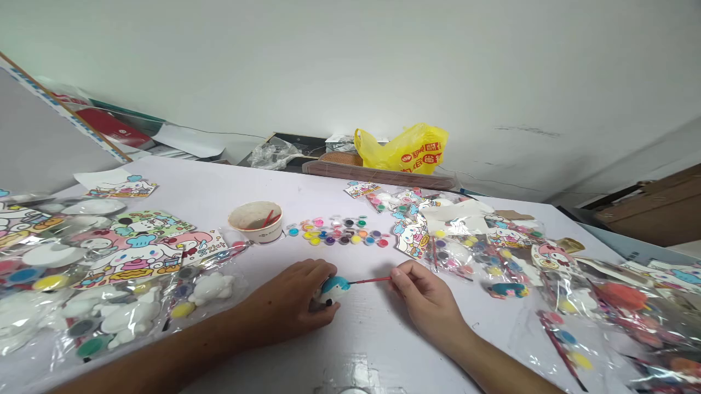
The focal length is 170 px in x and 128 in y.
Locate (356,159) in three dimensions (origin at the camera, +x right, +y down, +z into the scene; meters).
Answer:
(0.046, -0.194, 0.702)

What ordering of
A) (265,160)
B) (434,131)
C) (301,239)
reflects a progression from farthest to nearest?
(265,160), (434,131), (301,239)

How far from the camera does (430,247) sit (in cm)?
32.9

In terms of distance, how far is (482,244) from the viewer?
33.8cm

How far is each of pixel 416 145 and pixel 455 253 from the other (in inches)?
17.51

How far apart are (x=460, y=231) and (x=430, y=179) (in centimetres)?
19.7

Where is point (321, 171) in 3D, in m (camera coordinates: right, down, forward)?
(-0.065, -0.085, 0.470)

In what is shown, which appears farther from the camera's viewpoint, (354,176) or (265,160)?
(265,160)

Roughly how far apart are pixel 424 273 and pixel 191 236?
341 mm

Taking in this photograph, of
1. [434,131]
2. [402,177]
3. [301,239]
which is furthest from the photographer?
[434,131]

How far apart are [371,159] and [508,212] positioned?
41.6cm

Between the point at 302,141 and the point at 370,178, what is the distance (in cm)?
58.2

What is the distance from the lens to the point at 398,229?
0.353 m

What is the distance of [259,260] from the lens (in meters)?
0.272

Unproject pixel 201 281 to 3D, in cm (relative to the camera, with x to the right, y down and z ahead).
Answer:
(-18.6, 14.9, 22.2)

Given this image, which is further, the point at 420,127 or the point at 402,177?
the point at 420,127

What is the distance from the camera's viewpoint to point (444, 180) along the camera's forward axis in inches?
17.85

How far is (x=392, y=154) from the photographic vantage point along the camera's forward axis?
563mm

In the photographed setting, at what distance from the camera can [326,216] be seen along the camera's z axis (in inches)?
14.75

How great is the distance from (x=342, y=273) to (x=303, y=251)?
7.9 cm

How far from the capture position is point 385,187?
478mm

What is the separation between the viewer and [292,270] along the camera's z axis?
23.0cm
